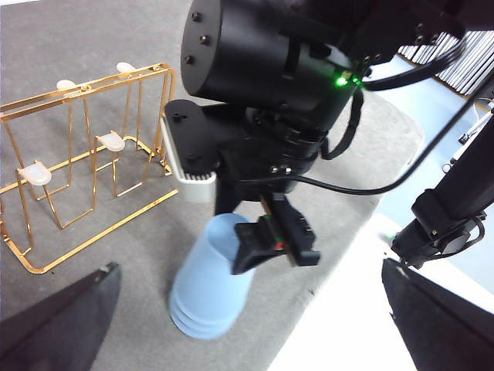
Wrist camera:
Across and up/down, how far is the blue cup from where the TCP is pointing?
1. left: 4.8 cm; down: 16.1 cm
2. right: 4.8 cm; down: 16.1 cm
3. left: 4.8 cm; up: 16.1 cm
4. right: 4.8 cm; up: 16.1 cm
Answer: 1. left: 4.8 cm; down: 16.1 cm
